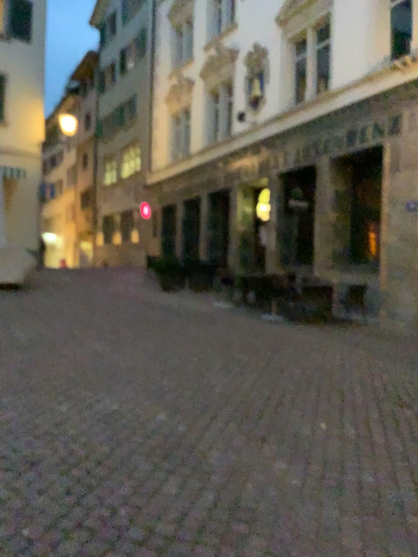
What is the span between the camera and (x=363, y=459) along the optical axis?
311 centimetres

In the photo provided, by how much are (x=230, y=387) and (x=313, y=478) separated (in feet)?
5.47

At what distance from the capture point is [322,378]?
4.94 m

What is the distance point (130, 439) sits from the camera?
310cm

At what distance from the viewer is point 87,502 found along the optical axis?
2348 millimetres

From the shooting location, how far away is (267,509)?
2.43 meters

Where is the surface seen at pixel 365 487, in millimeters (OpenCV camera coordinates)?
(917, 1252, 2740)

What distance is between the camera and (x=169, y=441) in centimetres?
313

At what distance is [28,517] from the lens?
85.8 inches

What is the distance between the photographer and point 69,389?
390 cm

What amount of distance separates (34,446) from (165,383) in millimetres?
1599

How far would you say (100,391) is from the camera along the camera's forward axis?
12.9 feet

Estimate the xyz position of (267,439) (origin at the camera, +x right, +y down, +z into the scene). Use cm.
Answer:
(42, 117, 331)

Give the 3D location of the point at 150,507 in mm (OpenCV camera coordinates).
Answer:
(-291, 1178, 2363)

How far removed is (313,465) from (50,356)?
291cm
